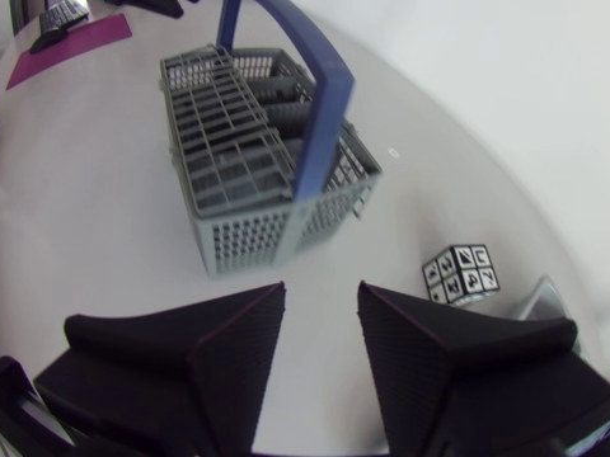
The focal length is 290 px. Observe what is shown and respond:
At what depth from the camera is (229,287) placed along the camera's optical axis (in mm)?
268

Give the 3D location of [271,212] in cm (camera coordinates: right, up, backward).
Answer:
(-2.2, 1.0, -19.1)

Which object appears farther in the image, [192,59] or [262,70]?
[262,70]

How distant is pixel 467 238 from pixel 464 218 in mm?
36

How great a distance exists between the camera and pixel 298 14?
0.445 ft

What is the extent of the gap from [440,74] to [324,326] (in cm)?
60.4

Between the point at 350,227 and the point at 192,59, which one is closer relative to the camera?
the point at 192,59

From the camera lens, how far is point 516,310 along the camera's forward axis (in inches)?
12.06

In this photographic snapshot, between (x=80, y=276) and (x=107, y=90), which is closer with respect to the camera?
(x=80, y=276)

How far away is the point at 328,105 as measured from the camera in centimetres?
13.0

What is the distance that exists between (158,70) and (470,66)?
0.634 metres

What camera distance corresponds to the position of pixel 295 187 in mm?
182

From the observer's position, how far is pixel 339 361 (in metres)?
0.255

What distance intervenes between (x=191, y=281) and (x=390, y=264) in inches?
8.57

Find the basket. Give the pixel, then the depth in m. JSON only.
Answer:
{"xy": [259, 165], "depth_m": 0.197}

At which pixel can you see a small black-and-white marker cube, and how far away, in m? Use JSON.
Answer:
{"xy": [464, 272], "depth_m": 0.266}

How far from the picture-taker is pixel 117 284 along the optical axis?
238 millimetres

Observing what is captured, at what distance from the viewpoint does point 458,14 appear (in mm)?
431

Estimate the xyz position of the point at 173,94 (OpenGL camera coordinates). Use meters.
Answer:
(-0.122, 0.119, -0.223)
